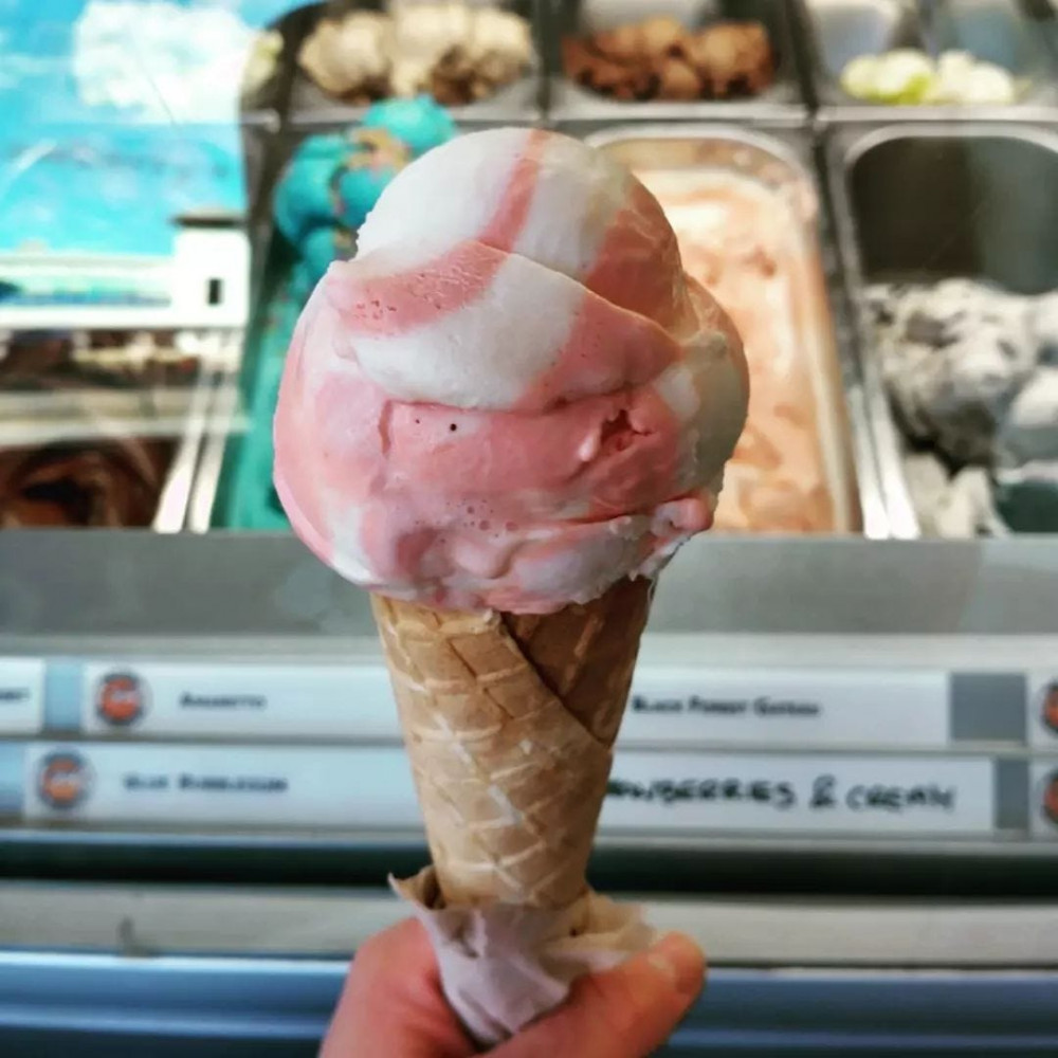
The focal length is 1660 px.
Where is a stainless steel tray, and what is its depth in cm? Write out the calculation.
Position in the image: (826, 328)
Opposite edges: (709, 125), (887, 534)
Span in the image = √((887 − 709)² + (534 − 125)²) = 446 px
Actual span ≈ 18.6 cm
Depth = focal length × actual span / span in the image = 1660 × 18.6 / 446 = 69.2 cm
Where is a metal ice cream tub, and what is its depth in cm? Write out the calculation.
Position in the image: (779, 318)
Opposite edges: (706, 125), (849, 528)
Span in the image = √((849 − 706)² + (528 − 125)²) = 428 px
Actual span ≈ 17.9 cm
Depth = focal length × actual span / span in the image = 1660 × 17.9 / 428 = 69.4 cm
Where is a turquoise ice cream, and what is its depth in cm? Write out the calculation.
Position in the image: (320, 241)
Opposite edges: (224, 521), (383, 102)
Span in the image = √((383 − 224)² + (521 − 102)²) = 448 px
Actual span ≈ 18.3 cm
Depth = focal length × actual span / span in the image = 1660 × 18.3 / 448 = 67.8 cm
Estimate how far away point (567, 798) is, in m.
0.45
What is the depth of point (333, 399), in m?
0.40
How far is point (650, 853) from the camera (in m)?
0.52
